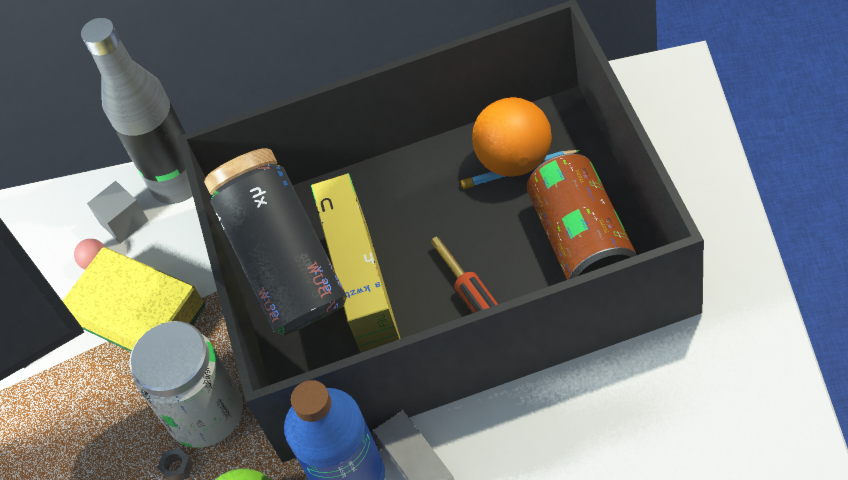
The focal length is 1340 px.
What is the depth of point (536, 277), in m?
1.26
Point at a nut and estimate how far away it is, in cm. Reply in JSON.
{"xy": [170, 459], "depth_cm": 120.8}
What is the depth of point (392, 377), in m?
1.14
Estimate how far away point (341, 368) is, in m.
1.10
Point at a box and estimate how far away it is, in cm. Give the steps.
Position in the image: (355, 263)
Endpoints: (334, 269), (375, 256)
Span in the image = √((375 - 334)² + (269 - 256)²) = 43 px
Real span ≈ 3.8 cm
Distance from the camera = focal length × real span / span in the image = 1340 × 3.8 / 43 = 118.4 cm
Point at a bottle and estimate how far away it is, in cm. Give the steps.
Position in the image: (139, 114)
Endpoints: (112, 124), (166, 95)
Span in the image = √((166 - 112)² + (124 - 95)²) = 61 px
Real span ≈ 5.8 cm
Distance from the camera = focal length × real span / span in the image = 1340 × 5.8 / 61 = 127.4 cm
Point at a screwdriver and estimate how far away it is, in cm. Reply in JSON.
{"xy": [467, 282], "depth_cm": 123.6}
